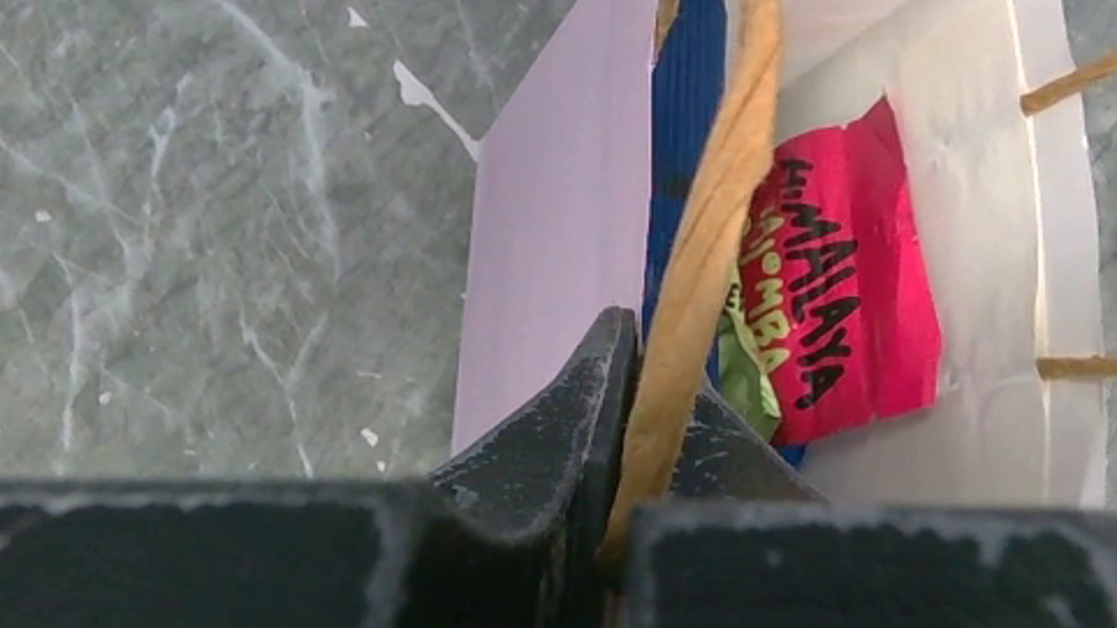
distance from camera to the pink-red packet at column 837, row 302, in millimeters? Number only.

220

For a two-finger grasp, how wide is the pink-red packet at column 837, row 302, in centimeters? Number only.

4.5

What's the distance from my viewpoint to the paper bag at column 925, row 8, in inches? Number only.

8.7

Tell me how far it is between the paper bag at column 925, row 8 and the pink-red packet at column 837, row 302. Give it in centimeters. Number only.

7.5

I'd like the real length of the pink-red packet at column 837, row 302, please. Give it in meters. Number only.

0.074

